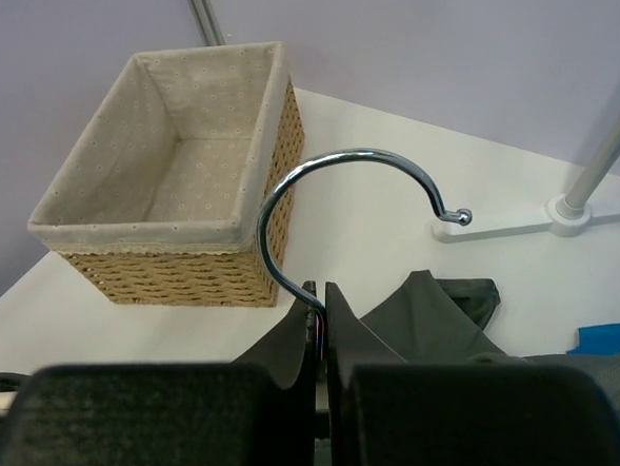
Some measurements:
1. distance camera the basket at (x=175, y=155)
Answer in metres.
0.751 metres
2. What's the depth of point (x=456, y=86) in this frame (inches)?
25.2 inches
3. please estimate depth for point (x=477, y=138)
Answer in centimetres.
68.6 centimetres
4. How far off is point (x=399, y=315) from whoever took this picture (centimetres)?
51.0 centimetres
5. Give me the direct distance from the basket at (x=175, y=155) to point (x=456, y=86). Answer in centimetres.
49.3 centimetres
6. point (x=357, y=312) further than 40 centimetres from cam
Yes
